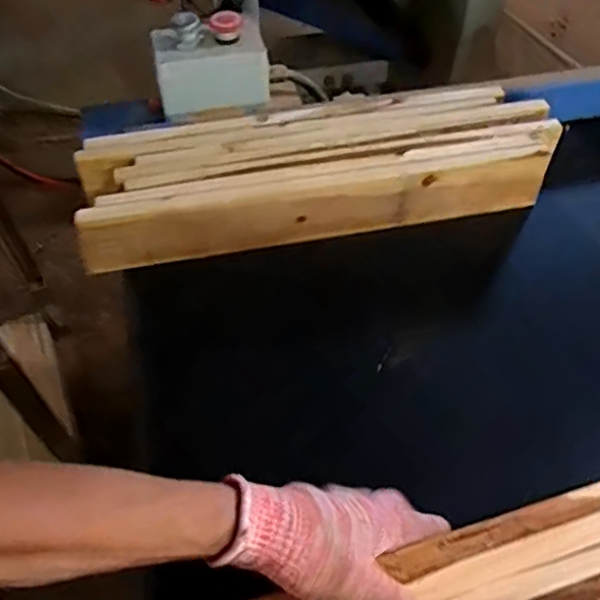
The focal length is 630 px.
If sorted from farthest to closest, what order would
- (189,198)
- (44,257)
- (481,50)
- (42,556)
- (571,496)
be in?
1. (44,257)
2. (481,50)
3. (189,198)
4. (571,496)
5. (42,556)

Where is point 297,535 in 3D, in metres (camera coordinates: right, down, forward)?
(-0.001, 0.146, 0.386)

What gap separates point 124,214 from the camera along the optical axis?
633mm

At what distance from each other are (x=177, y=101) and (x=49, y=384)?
1023 mm

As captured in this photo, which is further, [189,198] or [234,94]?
[234,94]

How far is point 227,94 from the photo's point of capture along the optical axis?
74.2 cm

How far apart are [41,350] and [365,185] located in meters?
1.061

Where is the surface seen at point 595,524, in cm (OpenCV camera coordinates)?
(20.9, 15.9, 44.2)

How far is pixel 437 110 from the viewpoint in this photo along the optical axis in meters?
0.747

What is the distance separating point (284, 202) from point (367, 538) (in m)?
0.370

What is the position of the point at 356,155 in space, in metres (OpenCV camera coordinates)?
(0.062, -0.159, 0.693)

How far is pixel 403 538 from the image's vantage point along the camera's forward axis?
433 mm

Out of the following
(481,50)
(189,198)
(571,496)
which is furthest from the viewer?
(481,50)

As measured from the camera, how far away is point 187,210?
2.118 feet

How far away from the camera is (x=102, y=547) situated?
1.223 feet

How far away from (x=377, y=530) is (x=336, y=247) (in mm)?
356

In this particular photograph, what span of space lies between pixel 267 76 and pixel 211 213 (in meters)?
0.207

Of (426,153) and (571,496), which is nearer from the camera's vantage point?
(571,496)

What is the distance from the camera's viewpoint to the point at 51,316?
4.714 ft

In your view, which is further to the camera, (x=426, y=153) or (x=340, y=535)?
(x=426, y=153)

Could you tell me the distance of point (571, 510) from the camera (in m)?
0.444

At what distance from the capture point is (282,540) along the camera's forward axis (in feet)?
1.255

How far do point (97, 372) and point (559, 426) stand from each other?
1.407 meters
